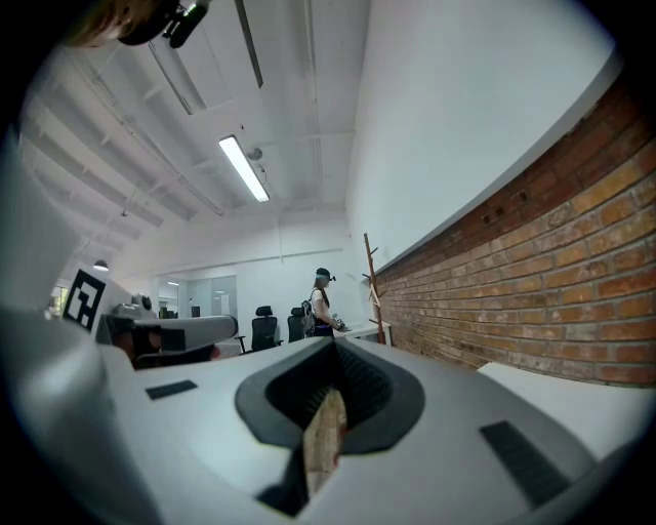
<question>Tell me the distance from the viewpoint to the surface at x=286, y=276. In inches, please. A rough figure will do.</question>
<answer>Approx. 114 inches</answer>
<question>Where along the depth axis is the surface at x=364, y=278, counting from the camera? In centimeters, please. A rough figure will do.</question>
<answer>Approx. 248 centimeters</answer>
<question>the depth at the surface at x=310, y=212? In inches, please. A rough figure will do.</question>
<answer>Approx. 129 inches</answer>
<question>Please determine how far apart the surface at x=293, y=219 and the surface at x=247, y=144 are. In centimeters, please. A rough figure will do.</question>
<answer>Approx. 173 centimeters</answer>
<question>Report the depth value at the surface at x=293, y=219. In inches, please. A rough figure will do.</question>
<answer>Approx. 126 inches</answer>
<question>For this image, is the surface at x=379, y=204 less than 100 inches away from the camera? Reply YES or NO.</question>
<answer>YES</answer>
